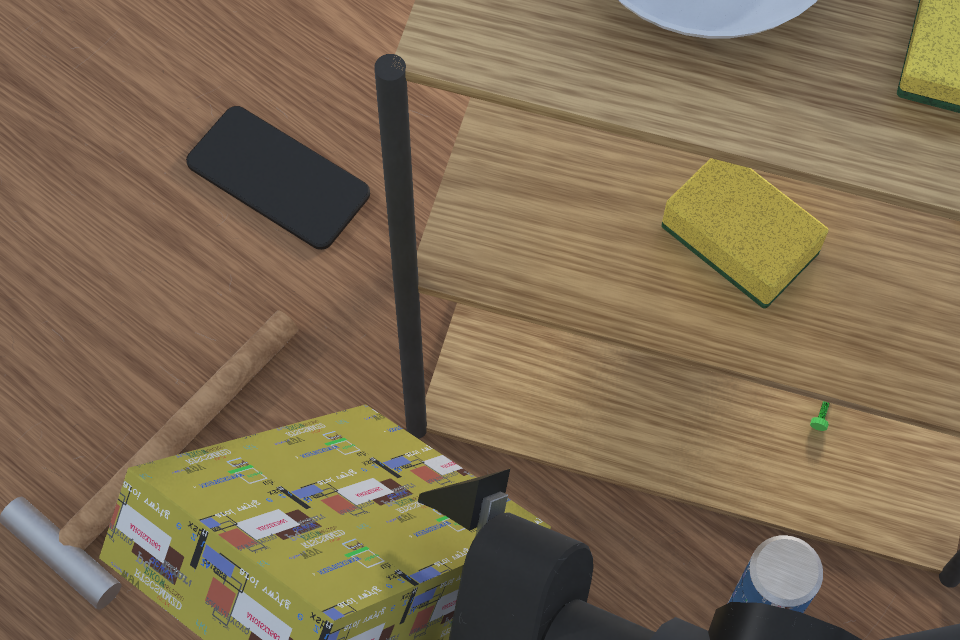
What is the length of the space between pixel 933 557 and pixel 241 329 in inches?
23.62

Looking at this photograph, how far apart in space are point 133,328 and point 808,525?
0.59 meters

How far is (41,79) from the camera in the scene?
1.55m

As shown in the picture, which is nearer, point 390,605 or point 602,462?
point 390,605

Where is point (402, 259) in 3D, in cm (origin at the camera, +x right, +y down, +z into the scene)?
(-5.1, -3.9, 111.2)

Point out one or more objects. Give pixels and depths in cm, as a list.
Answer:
- phone [278,177]: 150.4 cm
- hammer [163,444]: 138.0 cm

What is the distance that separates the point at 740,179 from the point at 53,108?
687 millimetres

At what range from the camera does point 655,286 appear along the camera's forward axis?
1164 millimetres

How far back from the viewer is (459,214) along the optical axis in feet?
3.89

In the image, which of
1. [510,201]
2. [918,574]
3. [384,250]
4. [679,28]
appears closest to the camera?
[679,28]

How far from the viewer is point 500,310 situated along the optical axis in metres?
1.16

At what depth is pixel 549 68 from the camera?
923 mm

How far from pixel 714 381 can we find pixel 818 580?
0.24 m

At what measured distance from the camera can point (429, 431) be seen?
141.0cm

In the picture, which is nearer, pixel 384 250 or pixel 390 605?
pixel 390 605

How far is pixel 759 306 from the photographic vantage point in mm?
1158

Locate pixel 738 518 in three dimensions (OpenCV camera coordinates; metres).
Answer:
(0.210, 0.161, 1.383)

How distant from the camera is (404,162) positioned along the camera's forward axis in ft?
3.29
